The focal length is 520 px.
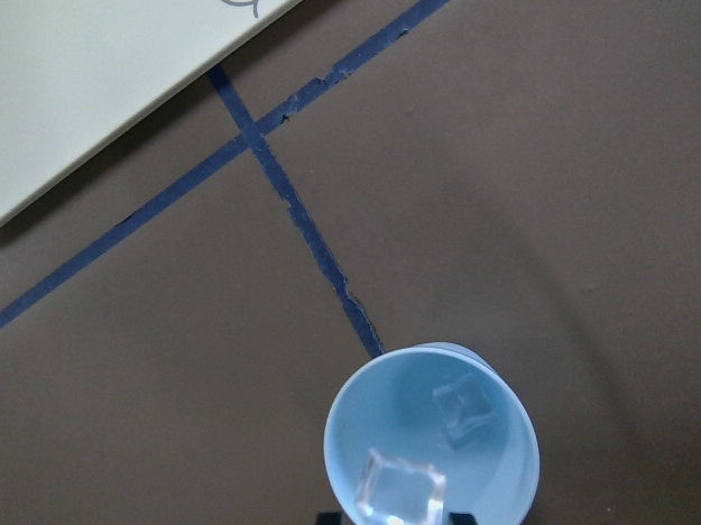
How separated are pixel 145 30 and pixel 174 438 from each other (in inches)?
9.53

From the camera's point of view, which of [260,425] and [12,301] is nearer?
[260,425]

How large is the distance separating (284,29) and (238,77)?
0.121ft

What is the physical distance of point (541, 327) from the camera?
25.3 cm

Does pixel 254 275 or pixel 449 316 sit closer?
pixel 449 316

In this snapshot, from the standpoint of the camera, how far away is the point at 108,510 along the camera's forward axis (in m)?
0.318

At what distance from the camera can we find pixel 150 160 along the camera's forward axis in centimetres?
30.9

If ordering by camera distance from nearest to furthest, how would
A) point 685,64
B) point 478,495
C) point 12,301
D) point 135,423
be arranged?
1. point 478,495
2. point 685,64
3. point 135,423
4. point 12,301

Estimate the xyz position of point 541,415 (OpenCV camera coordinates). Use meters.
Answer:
(0.093, 0.075, 0.254)

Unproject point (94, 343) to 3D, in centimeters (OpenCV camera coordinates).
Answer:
(-15.8, 5.0, 32.0)

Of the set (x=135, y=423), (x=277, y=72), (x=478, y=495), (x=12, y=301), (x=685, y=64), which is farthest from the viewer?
(x=12, y=301)

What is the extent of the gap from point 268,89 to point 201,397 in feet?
0.591

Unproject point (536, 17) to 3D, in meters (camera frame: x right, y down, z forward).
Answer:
(0.091, -0.120, 0.253)

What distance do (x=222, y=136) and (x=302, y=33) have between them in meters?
0.072

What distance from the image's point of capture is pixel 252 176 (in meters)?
0.292

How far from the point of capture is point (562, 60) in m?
0.251

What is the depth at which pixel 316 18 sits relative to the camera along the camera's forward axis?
0.924 ft

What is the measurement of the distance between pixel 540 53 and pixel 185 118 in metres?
0.196

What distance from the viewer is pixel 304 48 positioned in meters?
0.284

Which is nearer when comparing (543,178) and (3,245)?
(543,178)

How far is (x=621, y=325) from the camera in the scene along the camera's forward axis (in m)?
0.244

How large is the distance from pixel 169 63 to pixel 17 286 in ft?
0.572

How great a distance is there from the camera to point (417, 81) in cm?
26.8
